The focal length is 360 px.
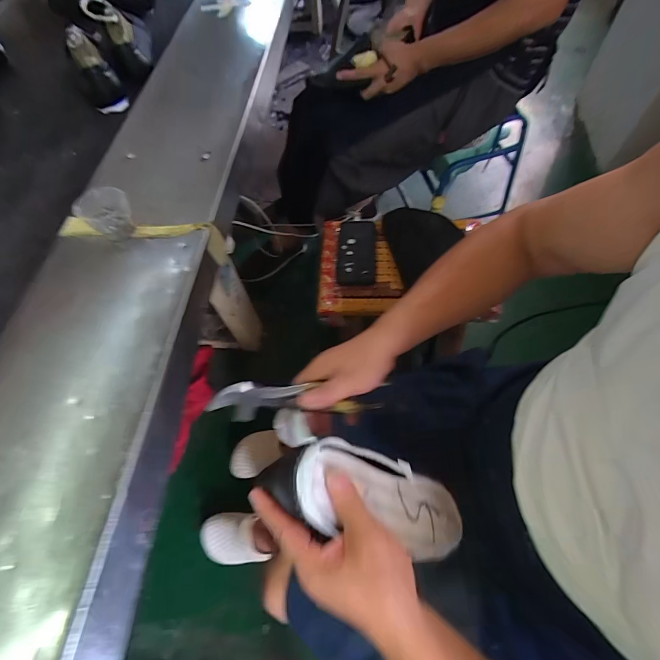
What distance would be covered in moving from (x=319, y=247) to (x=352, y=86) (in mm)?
471

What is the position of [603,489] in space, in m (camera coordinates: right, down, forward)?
(0.217, 0.127, 0.285)

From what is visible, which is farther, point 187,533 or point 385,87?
point 187,533

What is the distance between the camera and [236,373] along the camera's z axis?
49.05 inches

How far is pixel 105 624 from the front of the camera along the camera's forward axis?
0.32 meters

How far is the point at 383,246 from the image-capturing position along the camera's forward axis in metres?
0.79

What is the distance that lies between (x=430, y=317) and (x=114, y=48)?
0.82 m

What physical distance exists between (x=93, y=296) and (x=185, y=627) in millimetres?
872

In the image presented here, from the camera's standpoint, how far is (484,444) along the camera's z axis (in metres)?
0.46

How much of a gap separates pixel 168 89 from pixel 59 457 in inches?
26.20

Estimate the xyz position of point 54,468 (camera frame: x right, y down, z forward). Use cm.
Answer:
(-28.6, 14.4, 37.4)

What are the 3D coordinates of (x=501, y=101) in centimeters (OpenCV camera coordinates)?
(40.5, -53.9, 85.2)

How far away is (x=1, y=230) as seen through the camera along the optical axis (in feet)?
1.94

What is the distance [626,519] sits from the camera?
262 millimetres

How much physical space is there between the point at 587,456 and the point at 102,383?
0.49 metres

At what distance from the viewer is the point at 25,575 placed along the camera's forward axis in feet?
1.07

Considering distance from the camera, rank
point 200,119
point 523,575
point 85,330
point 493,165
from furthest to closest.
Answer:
point 493,165 > point 200,119 > point 85,330 > point 523,575

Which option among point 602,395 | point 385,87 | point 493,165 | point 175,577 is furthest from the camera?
point 493,165

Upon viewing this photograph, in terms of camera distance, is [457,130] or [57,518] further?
[457,130]

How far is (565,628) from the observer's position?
14.09 inches

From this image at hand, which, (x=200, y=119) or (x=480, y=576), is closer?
(x=480, y=576)

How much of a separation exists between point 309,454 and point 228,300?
646mm

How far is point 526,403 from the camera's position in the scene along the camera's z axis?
1.249 feet
